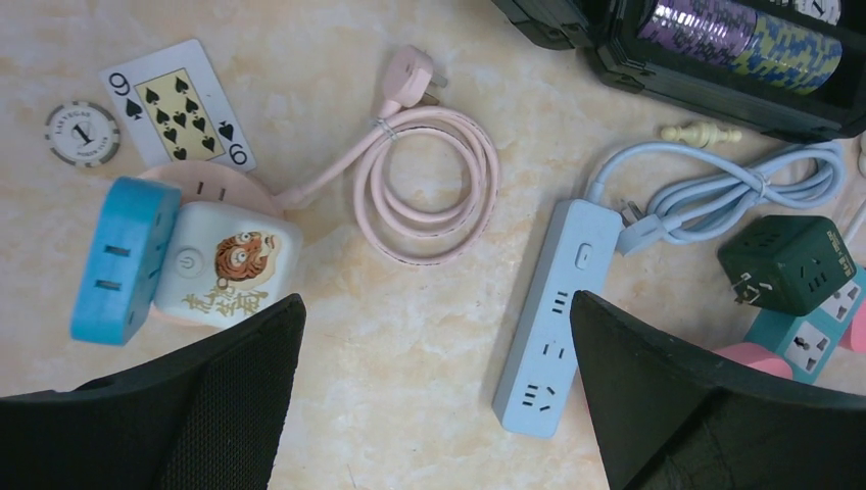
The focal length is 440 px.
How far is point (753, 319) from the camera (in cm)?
37.7
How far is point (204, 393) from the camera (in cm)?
8.2
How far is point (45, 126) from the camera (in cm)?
26.6
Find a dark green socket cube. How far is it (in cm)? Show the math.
Position in the image: (785, 260)
Endpoints: (763, 217), (811, 310)
Size in pixels = sqrt((811 - 763)**2 + (310 - 217)**2) = 105 px
Physical size ~ 7.8 cm
Distance = focal length * physical size / size in pixels = 440 * 7.8 / 105 = 32.7 cm
